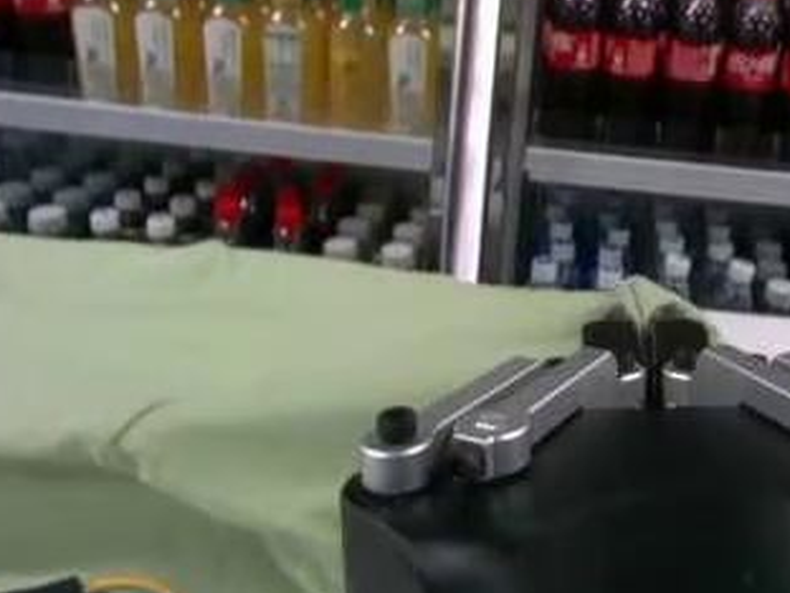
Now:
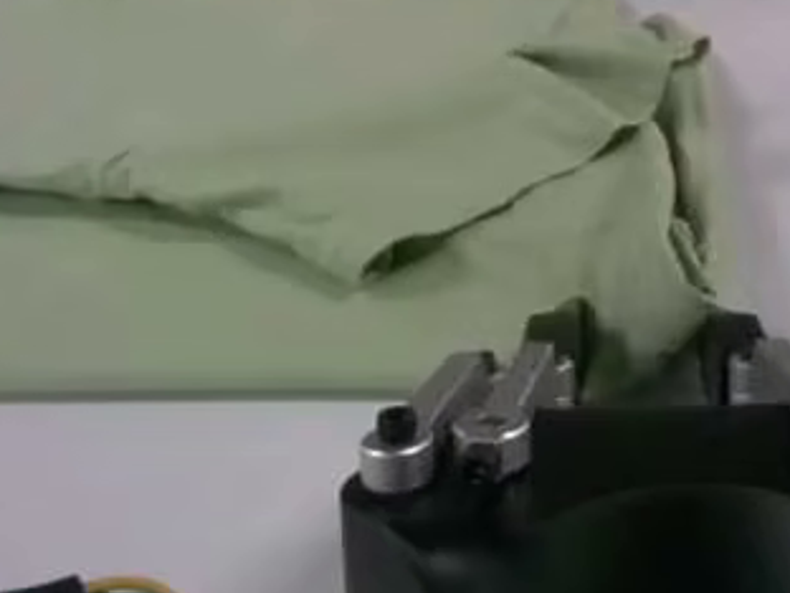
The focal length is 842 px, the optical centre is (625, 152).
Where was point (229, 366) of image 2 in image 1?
out of view
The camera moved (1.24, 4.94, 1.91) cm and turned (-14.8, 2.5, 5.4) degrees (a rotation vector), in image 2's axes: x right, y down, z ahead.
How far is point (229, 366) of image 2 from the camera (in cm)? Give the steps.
Same point in image 1: out of view, so can't triangulate
Depth by eye ≈ 21.2 cm
